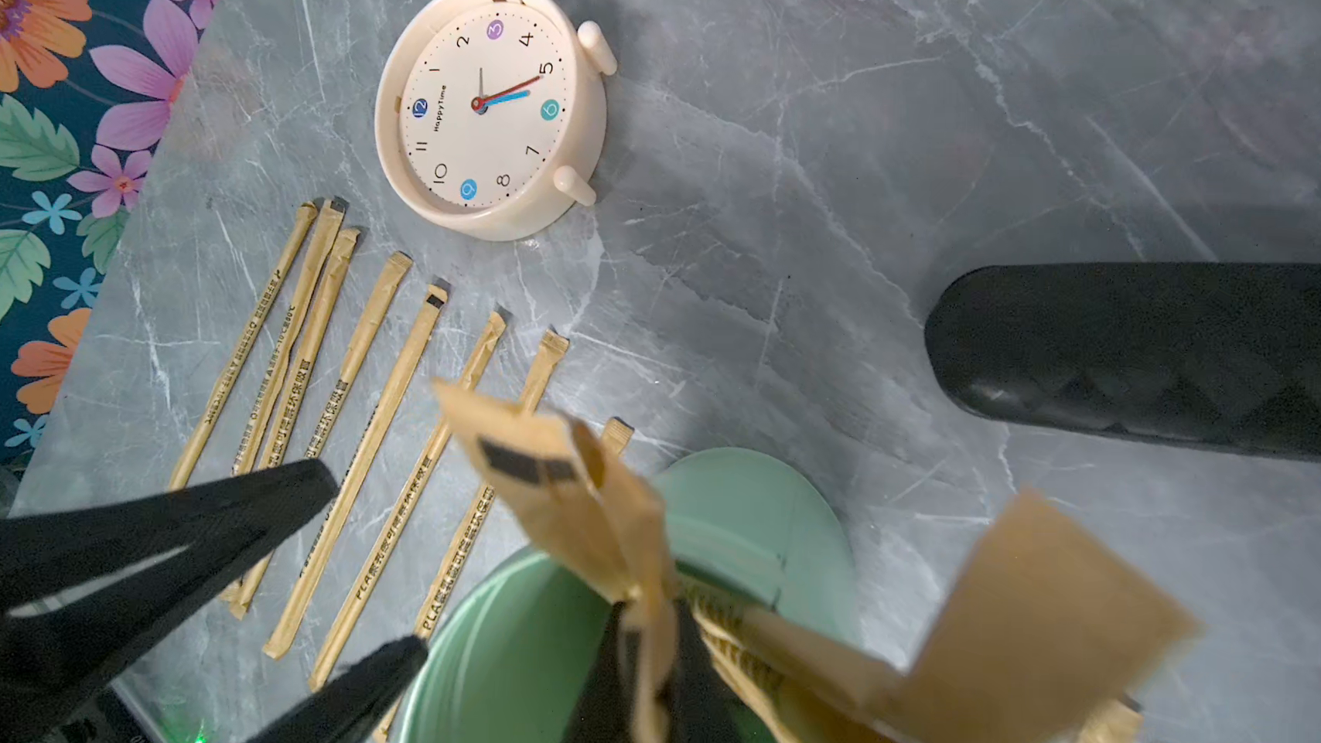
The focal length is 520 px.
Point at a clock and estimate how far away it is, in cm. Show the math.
Position in the image: (490, 102)
Edges: (378, 90), (605, 125)
Size in the image = √((605 − 378)² + (125 − 90)²) = 230 px
Physical size ≈ 12.9 cm
Depth = focal length × physical size / size in the image = 520 × 12.9 / 230 = 29.2 cm
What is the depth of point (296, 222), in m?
0.342
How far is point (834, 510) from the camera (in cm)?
23.3
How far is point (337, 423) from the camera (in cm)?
32.2
